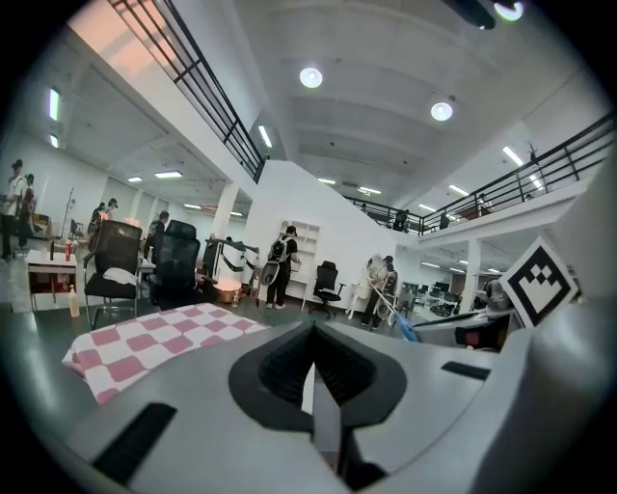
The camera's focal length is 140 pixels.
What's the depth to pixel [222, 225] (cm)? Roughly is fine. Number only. 282
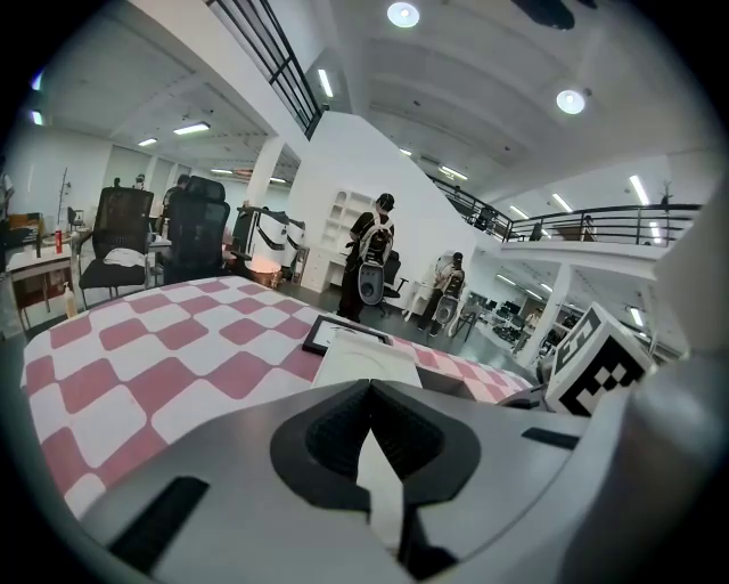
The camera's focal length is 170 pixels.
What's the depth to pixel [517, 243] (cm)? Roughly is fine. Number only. 363
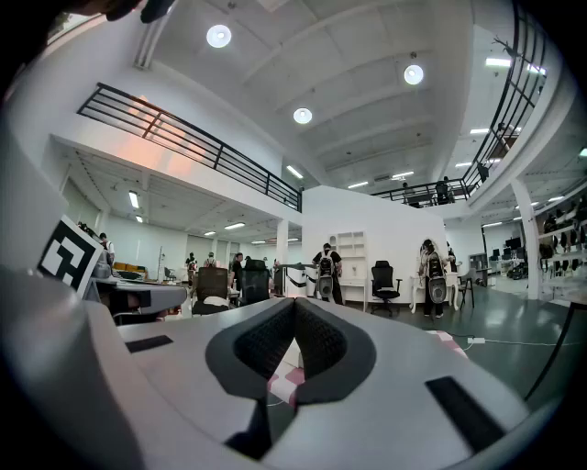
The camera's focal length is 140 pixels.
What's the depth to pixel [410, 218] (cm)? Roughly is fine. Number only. 280
